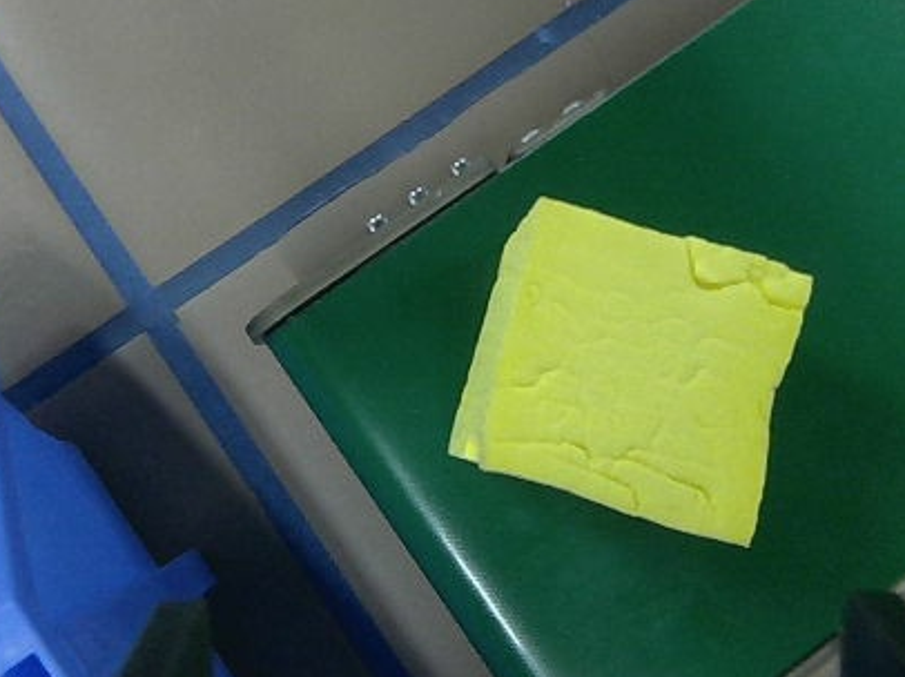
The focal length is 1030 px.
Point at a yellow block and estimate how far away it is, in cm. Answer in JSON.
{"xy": [634, 348], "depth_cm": 23.4}
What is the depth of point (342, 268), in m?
0.279
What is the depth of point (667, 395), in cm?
23.2
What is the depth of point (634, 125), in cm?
28.4
